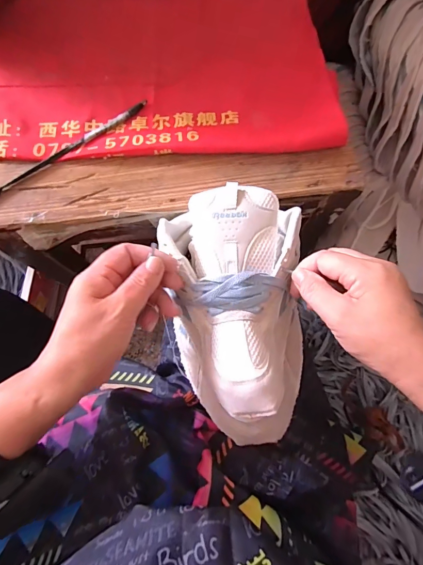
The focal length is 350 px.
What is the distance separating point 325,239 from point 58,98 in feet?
1.430

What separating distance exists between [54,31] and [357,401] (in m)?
0.801

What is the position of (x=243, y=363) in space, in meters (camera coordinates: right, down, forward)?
(0.025, 0.064, 0.296)

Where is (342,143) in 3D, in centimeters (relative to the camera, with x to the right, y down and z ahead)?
(14.2, -15.3, 37.7)

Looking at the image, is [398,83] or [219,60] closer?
[219,60]

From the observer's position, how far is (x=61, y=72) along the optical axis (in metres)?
0.402

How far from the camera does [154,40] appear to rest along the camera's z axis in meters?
0.408

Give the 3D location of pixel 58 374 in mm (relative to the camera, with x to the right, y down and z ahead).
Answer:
(-108, 63, 252)

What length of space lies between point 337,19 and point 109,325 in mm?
643

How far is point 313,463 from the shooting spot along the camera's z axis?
349mm

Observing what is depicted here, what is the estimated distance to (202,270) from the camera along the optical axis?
331 millimetres

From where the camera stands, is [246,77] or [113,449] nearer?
[113,449]

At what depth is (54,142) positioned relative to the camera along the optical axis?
0.384m

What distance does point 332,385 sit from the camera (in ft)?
2.482

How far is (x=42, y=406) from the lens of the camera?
25.3 cm

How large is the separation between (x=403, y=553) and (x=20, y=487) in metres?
0.705

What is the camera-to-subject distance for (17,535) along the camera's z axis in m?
0.314

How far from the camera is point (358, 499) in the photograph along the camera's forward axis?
704 mm

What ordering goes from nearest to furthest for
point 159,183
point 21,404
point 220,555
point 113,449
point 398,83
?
point 220,555
point 21,404
point 113,449
point 159,183
point 398,83

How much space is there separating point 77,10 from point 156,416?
0.498 metres

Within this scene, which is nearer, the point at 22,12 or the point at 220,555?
the point at 220,555

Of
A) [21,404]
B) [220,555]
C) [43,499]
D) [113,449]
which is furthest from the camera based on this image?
[113,449]

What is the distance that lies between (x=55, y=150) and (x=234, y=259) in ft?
0.798
